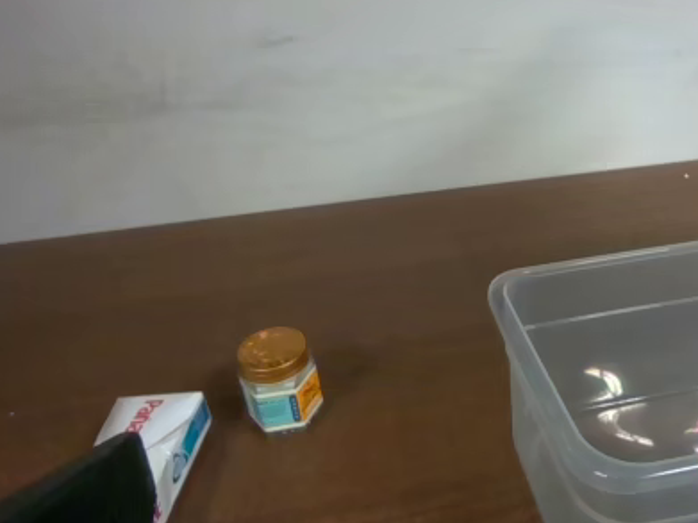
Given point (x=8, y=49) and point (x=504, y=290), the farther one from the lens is point (x=8, y=49).
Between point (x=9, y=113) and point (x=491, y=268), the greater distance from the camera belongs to point (x=9, y=113).
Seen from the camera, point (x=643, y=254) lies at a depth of 27 cm.
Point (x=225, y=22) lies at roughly 55 cm from the camera.
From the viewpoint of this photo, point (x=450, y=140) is 60 cm away.
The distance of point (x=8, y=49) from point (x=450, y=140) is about 41 cm.
